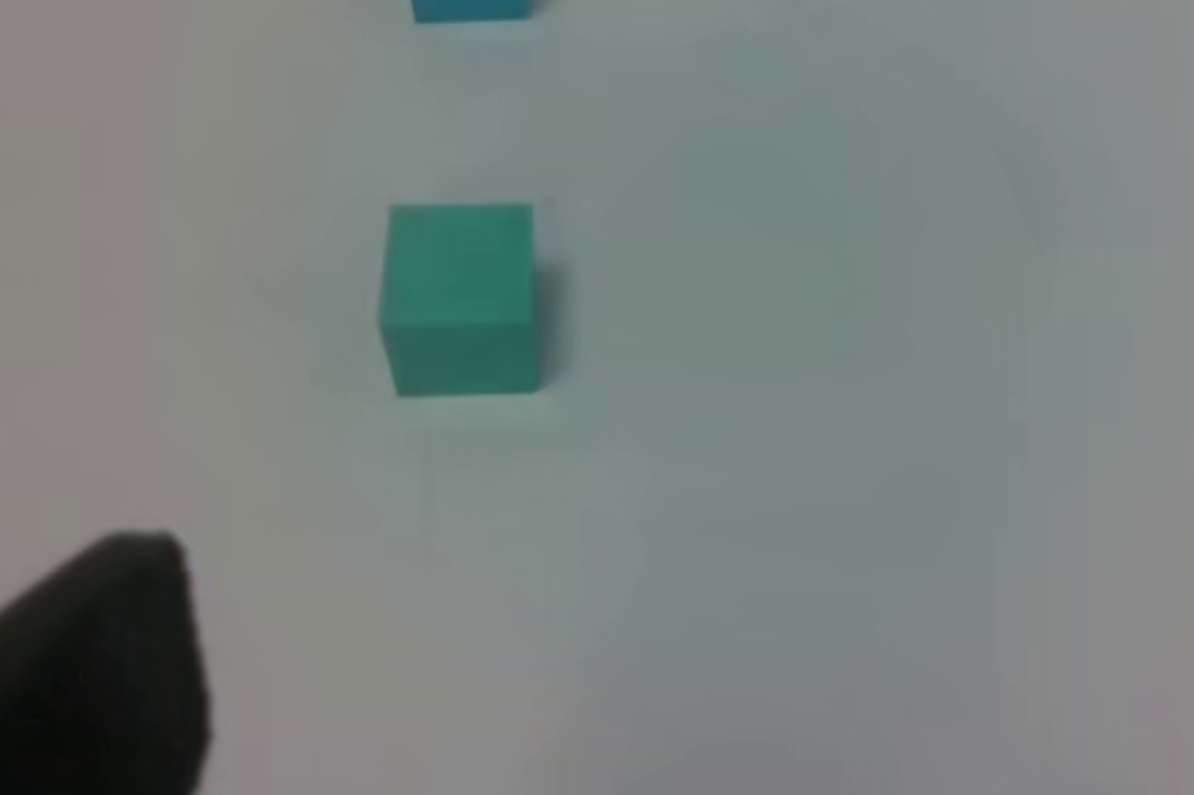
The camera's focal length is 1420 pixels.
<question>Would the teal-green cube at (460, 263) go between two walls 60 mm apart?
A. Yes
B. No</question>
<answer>A</answer>
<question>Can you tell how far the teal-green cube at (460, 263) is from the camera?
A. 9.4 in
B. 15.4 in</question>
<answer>B</answer>
